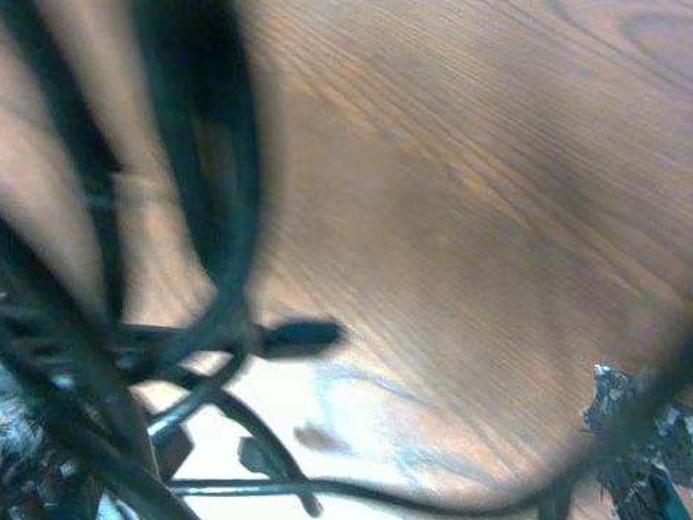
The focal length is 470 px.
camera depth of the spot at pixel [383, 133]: 0.491 meters
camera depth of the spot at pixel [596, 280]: 0.394 meters
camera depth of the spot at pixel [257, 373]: 0.434 meters
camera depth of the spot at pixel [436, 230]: 0.442 meters
